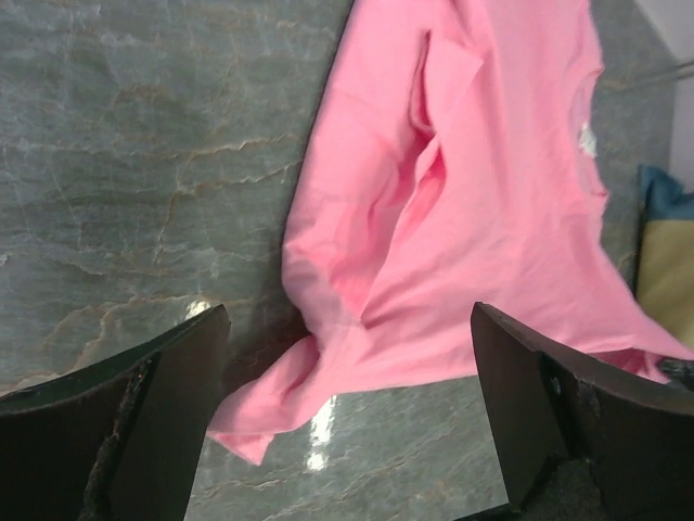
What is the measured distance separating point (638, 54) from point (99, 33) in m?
0.743

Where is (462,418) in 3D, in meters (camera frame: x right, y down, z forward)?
(0.104, 0.149, 0.404)

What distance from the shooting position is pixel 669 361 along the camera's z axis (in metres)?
0.405

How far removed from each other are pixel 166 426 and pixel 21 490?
0.134ft

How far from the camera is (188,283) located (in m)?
0.245

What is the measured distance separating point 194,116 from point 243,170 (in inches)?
1.62

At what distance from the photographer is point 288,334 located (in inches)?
11.28

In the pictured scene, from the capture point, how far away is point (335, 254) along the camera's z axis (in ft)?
0.988

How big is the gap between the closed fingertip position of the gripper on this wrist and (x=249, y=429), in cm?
12.1

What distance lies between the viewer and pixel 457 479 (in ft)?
1.317

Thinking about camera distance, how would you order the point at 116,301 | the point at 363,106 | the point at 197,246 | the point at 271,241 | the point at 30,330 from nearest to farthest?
the point at 30,330 → the point at 116,301 → the point at 197,246 → the point at 271,241 → the point at 363,106

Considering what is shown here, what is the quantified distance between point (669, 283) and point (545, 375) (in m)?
0.660

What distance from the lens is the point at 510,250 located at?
1.446 feet

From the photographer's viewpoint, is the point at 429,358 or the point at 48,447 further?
the point at 429,358

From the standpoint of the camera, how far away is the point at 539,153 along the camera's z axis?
1.563ft

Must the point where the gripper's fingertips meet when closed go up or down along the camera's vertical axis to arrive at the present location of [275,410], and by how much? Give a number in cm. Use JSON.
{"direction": "down", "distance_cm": 6.5}

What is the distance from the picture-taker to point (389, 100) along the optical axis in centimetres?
33.7

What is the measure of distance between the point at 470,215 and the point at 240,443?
277mm

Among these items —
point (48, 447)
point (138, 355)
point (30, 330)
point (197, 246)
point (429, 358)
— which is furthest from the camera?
point (429, 358)

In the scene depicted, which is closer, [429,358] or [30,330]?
[30,330]

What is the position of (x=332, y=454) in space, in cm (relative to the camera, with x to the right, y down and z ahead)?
(-1.5, 14.1, 31.1)

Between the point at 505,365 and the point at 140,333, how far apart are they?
196mm

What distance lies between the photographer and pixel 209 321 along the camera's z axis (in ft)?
0.428

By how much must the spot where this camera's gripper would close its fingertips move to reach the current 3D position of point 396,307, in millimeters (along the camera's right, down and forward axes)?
(36, 17, 188)

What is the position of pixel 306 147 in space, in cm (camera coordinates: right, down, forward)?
(-3.2, -7.9, 29.2)

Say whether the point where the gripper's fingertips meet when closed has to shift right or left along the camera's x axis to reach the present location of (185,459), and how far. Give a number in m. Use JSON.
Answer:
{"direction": "left", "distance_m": 0.043}
